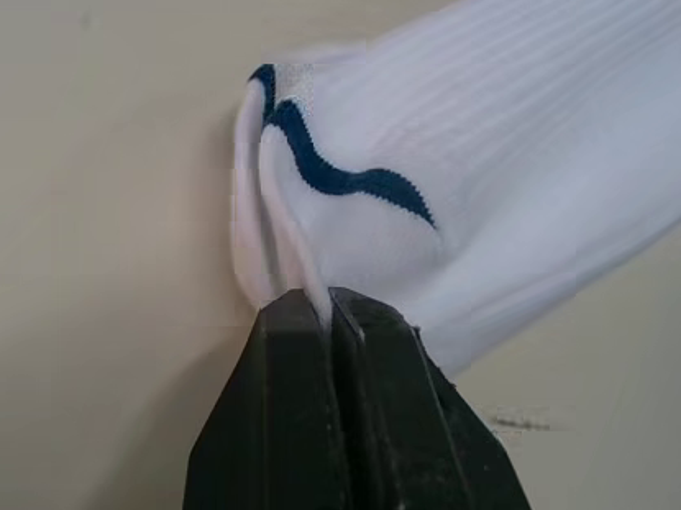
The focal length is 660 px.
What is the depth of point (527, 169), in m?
0.145
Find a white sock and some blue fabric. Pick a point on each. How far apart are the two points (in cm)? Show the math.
White sock: pixel (455, 169), depth: about 13.4 cm
Blue fabric: pixel (324, 177), depth: about 11.9 cm
Gap in the image plane: about 2.9 cm
Depth gap = 13.4 - 11.9 = 1.5 cm
Distance = sqrt(gap in the image plane^2 + depth gap^2) = sqrt(2.9^2 + 1.5^2) = 3.3 cm
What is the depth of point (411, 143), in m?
0.132
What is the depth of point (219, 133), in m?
0.136
